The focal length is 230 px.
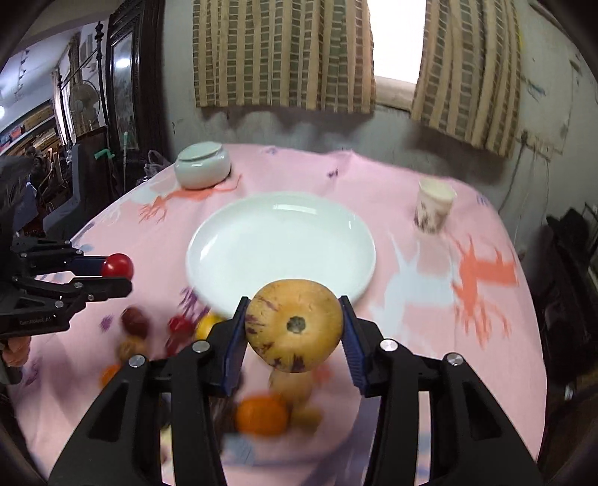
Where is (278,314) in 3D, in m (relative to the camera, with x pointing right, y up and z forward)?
(-0.008, -0.030, 0.094)

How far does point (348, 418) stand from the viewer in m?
0.166

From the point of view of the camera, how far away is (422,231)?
359 millimetres

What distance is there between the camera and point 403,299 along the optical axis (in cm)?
26.5

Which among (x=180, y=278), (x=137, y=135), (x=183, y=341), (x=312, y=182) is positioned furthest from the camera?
(x=137, y=135)

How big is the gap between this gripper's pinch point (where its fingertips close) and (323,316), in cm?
3.9

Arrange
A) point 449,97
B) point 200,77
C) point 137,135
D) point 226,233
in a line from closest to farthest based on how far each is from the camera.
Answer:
point 226,233
point 449,97
point 200,77
point 137,135

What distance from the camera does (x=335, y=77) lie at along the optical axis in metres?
0.721

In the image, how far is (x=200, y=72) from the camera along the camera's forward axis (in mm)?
878

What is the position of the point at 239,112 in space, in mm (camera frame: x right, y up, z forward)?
(-302, 699, 1050)

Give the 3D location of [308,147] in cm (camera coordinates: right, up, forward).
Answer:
(6.1, 46.9, 105.1)

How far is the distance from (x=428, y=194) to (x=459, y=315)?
0.190 m

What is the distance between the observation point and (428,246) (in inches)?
13.12

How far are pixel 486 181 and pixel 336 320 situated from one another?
1.132 metres

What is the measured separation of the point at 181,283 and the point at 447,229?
0.457 m

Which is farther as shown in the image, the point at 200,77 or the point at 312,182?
the point at 200,77

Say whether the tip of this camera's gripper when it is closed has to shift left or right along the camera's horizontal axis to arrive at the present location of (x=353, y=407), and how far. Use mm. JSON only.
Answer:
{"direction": "right", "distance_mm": 54}

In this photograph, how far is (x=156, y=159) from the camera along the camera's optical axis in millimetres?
1125

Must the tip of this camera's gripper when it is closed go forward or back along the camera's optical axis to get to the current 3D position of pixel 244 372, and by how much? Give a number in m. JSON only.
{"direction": "forward", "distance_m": 0.075}

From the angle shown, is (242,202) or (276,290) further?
(242,202)

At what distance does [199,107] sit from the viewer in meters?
1.103

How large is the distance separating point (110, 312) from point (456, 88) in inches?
42.52

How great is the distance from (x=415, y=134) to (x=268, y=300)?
101.0cm

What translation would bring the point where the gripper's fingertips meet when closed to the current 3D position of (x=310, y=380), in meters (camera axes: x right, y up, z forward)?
(0.012, -0.085, 0.050)

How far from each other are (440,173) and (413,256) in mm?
795

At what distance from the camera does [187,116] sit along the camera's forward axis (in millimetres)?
1166

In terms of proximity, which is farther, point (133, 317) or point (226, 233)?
point (226, 233)
